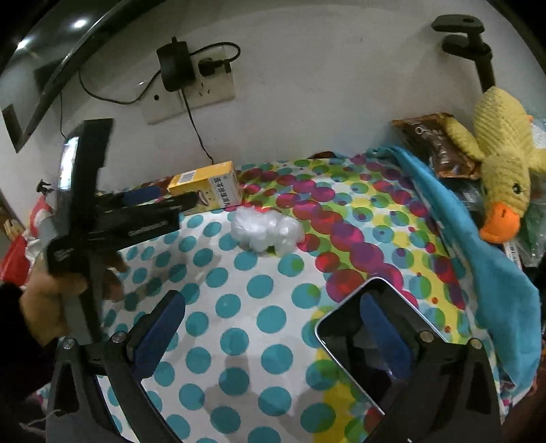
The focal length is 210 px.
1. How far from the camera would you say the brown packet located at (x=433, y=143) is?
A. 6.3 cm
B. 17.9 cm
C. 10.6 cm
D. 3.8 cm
B
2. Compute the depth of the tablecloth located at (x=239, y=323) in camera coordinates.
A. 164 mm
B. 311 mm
A
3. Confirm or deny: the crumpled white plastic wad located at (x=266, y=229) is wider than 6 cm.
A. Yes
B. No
B
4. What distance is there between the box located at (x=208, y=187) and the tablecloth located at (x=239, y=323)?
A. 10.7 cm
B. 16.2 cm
B
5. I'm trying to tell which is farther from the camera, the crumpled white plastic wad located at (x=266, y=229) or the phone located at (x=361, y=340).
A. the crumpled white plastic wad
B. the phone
A
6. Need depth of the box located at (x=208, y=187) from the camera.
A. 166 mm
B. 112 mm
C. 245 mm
C
